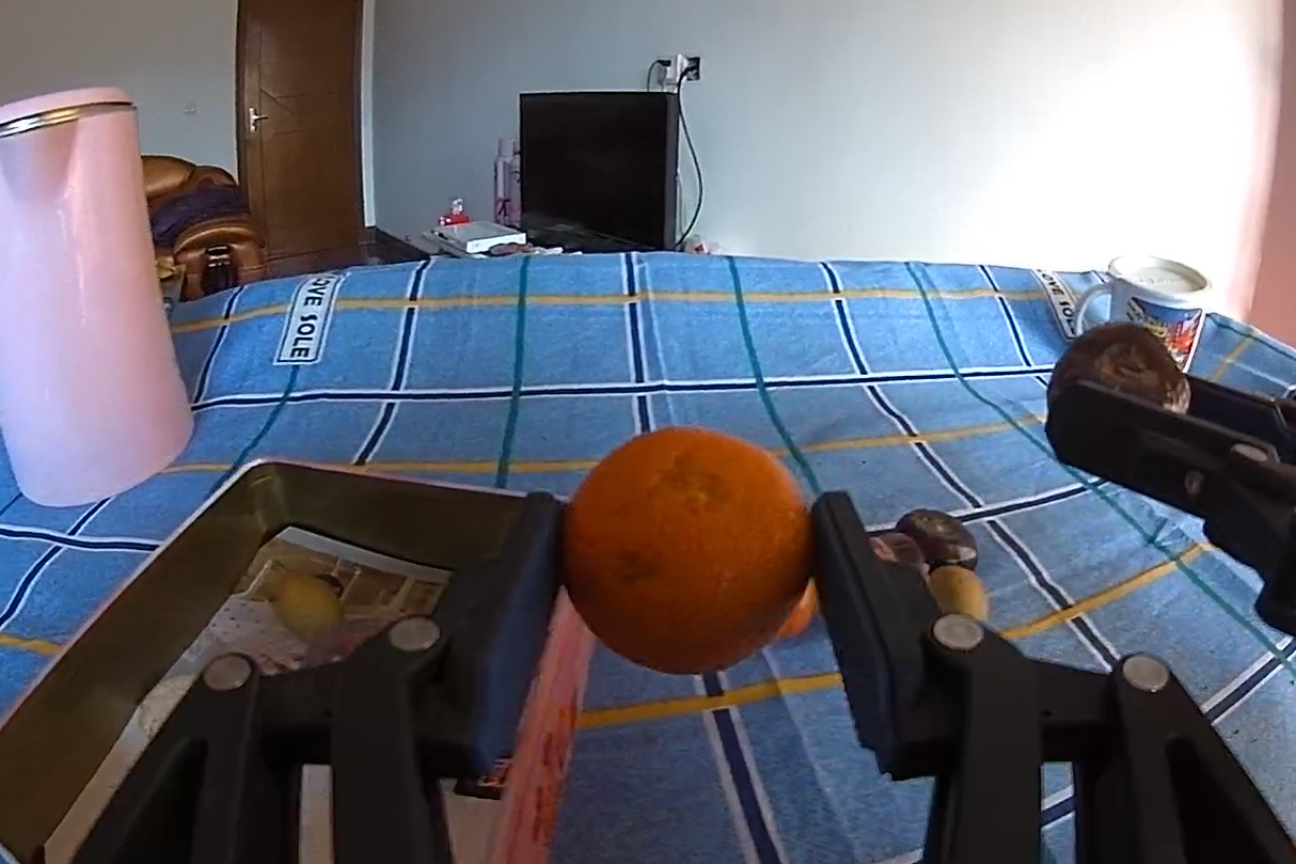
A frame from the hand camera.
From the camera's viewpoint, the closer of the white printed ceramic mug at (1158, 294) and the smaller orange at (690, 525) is the smaller orange.
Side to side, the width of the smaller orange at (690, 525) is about 0.04 m.
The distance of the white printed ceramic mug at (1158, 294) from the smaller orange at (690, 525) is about 0.47 m.
